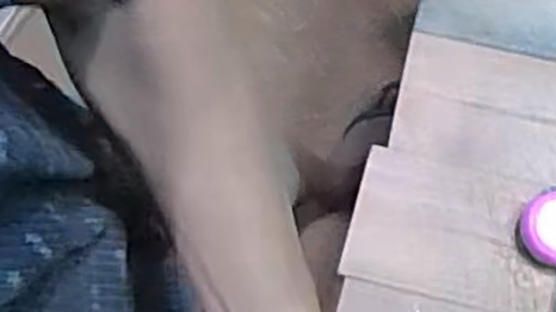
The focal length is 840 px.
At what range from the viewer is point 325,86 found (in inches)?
60.29

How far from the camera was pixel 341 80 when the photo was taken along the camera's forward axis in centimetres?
152.8

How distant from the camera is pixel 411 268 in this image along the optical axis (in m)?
0.79

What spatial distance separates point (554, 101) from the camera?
0.82 m

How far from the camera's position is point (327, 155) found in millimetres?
1417

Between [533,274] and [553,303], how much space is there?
0.03 m

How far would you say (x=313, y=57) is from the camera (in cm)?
156.7

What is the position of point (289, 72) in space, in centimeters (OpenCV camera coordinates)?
(2.2, -15.6, 155.8)

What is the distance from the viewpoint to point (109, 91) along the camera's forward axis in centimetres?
42.9

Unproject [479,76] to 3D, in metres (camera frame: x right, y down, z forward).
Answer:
(0.205, -0.080, 0.838)

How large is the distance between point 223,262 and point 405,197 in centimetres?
38.7

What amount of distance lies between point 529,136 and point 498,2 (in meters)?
0.15

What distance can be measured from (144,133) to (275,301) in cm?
11.1

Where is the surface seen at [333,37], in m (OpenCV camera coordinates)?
(0.105, -0.223, 1.571)

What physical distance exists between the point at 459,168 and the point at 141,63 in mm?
475

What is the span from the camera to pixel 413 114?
833 mm

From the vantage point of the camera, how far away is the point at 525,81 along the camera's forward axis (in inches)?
32.69
